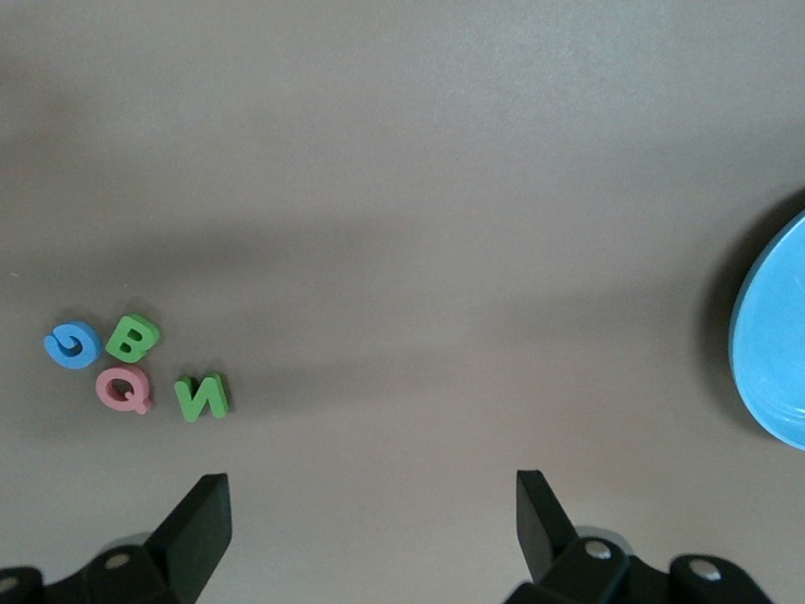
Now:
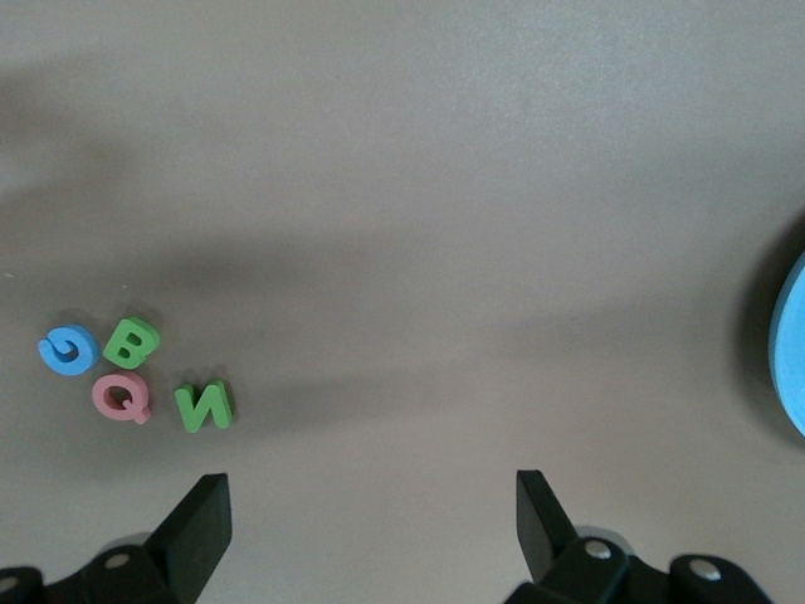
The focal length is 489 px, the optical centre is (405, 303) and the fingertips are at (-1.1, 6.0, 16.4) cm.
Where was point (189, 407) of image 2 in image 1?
[187, 398]
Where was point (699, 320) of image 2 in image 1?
[668, 311]
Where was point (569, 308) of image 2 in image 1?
[550, 296]
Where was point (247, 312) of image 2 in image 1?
[242, 308]
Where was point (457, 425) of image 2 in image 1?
[446, 409]
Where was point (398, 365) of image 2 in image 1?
[389, 352]
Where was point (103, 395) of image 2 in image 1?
[106, 387]
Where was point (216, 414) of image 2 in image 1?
[213, 405]
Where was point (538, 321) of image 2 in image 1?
[522, 308]
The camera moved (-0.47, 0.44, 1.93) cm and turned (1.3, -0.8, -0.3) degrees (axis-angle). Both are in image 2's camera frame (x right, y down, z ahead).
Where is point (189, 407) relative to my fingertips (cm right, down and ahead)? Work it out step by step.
Match in image 1: (187, 398)
Lens distortion: small
Corrected for the turn = (187, 398) rotated by (-1.3, 0.8, 0.3) degrees = (194, 408)
Parallax in x = 194 - 189 = 5 px, too small to triangulate
Depth by eye ≈ 31.1 cm
Right of the camera ≈ -13.9 cm
Down from the camera ≈ 6.6 cm
Offset = (right, down, depth) - fingertips = (-13.9, 6.6, 31.1) - (-1.1, 6.0, 16.4) = (-12.8, 0.6, 14.7) cm
Between the fingers? no
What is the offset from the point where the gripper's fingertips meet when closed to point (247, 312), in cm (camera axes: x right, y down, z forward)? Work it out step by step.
Match in image 1: (242, 308)
Lens distortion: small
Corrected for the turn = (242, 308) rotated by (-1.3, 0.8, 0.3) degrees = (249, 318)
Parallax in y = 318 - 312 = 6 px, too small to triangulate
Depth by eye ≈ 30.3 cm
Right of the camera = (x - centre x) · depth / focal length = (247 - 405) · 30.3 / 489 = -9.8 cm
Down from the camera = (y - centre y) · depth / focal length = (312 - 303) · 30.3 / 489 = 0.6 cm
Offset = (right, down, depth) - fingertips = (-9.8, 0.6, 30.3) - (-1.1, 6.0, 16.4) = (-8.7, -5.4, 13.9) cm
Between the fingers? no
